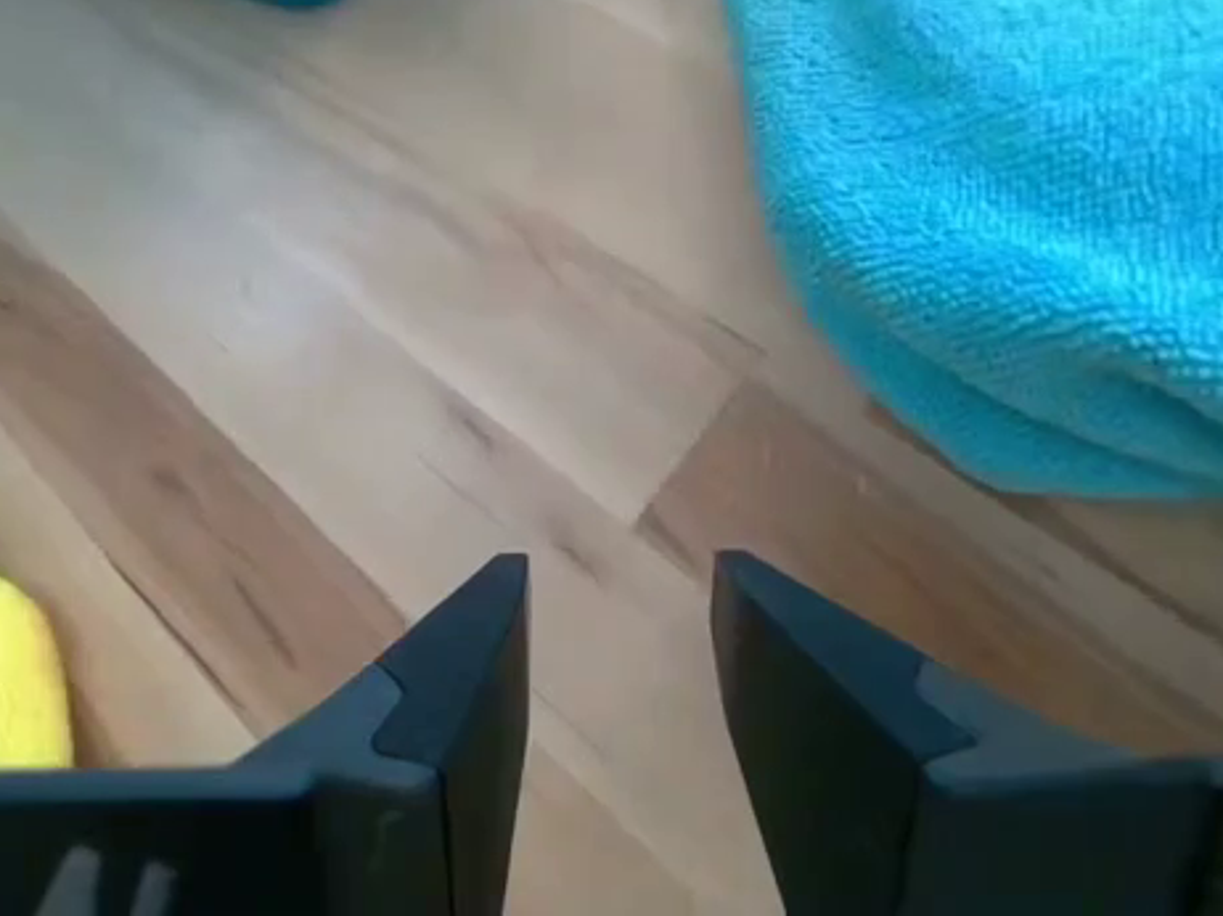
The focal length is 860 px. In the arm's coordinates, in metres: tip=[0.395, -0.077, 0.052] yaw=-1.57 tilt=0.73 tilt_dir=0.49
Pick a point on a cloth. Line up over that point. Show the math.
Cloth: at (1070, 138)
Going straight down, the gripper lands at: (720, 619)
Error right in the image ≈ 0.063 m
Error up in the image ≈ 0.070 m
Image right, in the arm's axes = (cos(yaw), sin(yaw)) = (cos(-1.57), sin(-1.57)) = (0.001, -1.000)
Image up, in the arm's axes = (-sin(yaw), cos(yaw)) = (1.000, 0.001)
Move = error right × image right + error up × image up = 0.063 × (0.001, -1.000) + 0.070 × (1.000, 0.001) = (0.070, -0.063) m
New position = tip + move = (0.395, -0.077) + (0.070, -0.063) = (0.465, -0.140) m
Distance to move = √(0.070² + (-0.063)²) = 0.094 m
Lined up before the move (within 0.02 m)? 0.094 ≥ 0.02, so no
